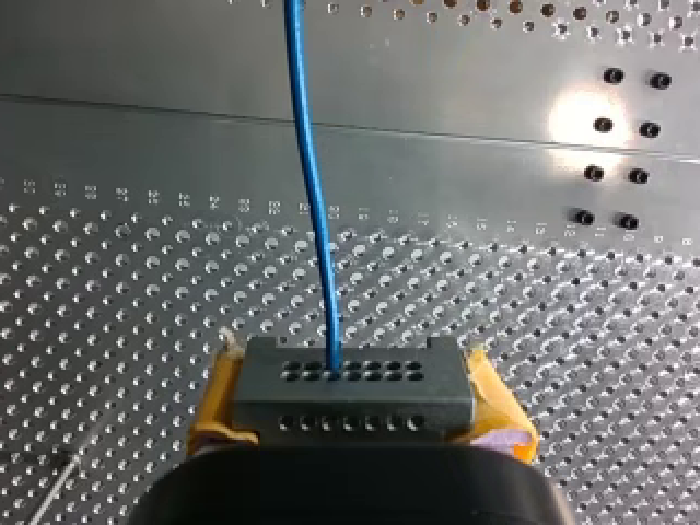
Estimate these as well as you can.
<question>Is the spot at pixel column 31, row 154 nearer than 93 centimeters to the camera or not? Answer yes or no.</question>
<answer>Yes</answer>
<question>Is the spot at pixel column 556, row 60 nearer than 20 centimeters to the camera or not? Answer yes or no.</question>
<answer>No</answer>
<question>Is the spot at pixel column 294, row 228 nearer than 20 centimeters to the camera or not? Answer yes or no.</question>
<answer>No</answer>
<question>Is the spot at pixel column 33, row 22 nearer than 20 centimeters to the camera or not? Answer yes or no.</question>
<answer>No</answer>
<question>Is the spot at pixel column 213, row 309 nearer than 21 centimeters to the camera or not? Answer yes or no.</question>
<answer>No</answer>
<question>Is the spot at pixel column 77, row 305 nearer than 60 centimeters to the camera or not? Answer yes or no.</question>
<answer>Yes</answer>
